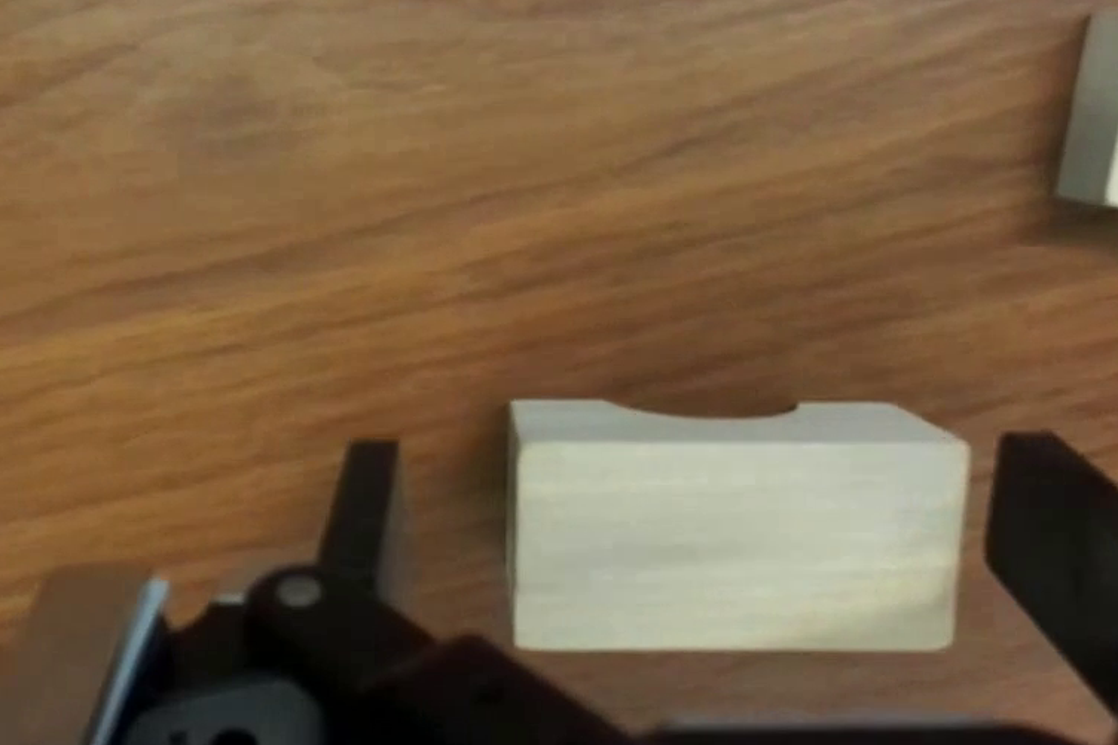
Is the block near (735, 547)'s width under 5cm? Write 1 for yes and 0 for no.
1

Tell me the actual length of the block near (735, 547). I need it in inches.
2.5in

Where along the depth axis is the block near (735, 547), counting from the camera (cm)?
15.4cm

